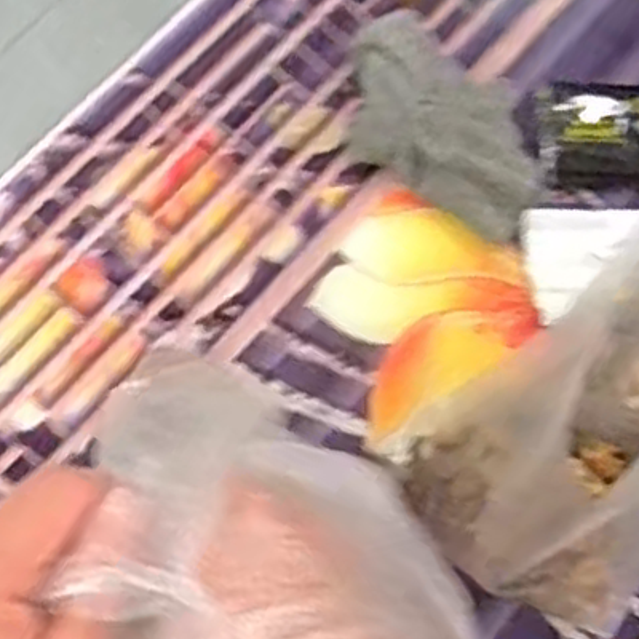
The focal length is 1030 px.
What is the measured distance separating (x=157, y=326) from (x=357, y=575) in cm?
37.2

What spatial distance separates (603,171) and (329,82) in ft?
0.652

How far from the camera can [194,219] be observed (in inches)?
27.34

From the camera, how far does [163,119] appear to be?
714mm

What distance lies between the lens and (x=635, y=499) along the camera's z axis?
546mm

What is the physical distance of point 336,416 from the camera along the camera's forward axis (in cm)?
66.0

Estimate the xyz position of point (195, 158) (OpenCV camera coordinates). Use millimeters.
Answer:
(-84, -109, 706)

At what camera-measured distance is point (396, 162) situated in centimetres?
69.8

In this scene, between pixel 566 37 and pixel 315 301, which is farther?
pixel 566 37

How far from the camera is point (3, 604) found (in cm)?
26.1

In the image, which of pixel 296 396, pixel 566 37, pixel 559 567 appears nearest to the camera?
pixel 559 567

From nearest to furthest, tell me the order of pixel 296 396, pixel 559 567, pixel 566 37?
pixel 559 567, pixel 296 396, pixel 566 37

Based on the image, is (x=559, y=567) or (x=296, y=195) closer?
(x=559, y=567)

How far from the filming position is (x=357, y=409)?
666 mm

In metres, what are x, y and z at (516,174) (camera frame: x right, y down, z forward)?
(0.132, -0.097, 0.694)

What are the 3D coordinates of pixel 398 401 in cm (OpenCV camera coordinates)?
(5.1, 5.3, 66.6)

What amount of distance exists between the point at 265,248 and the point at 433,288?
0.115 m

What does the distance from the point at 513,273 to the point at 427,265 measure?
2.30 inches

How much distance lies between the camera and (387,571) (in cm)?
34.0

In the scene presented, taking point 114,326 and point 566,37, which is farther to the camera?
point 566,37

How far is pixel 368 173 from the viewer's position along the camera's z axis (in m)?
0.706

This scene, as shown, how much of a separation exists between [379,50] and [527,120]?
114 millimetres

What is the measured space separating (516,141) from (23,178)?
335 millimetres
